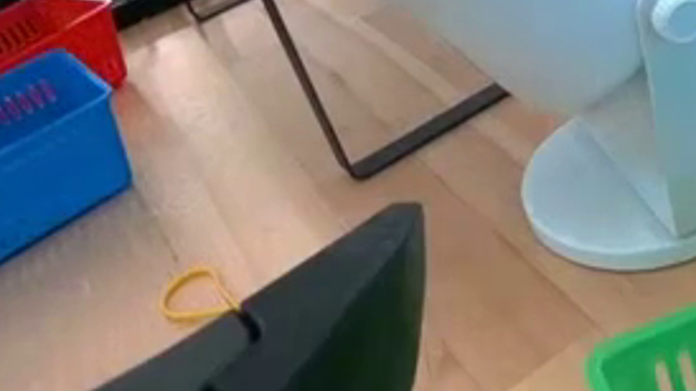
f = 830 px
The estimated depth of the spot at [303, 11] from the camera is 620 millimeters.
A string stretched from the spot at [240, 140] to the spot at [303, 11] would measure 164 millimeters.
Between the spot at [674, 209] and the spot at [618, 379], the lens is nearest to the spot at [618, 379].
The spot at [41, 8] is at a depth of 653 millimeters.
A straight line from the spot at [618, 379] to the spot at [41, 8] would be 561 millimeters long.
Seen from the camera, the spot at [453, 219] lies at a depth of 369 millimeters.
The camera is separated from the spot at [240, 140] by 496 millimeters.
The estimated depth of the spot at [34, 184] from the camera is 465 millimeters.
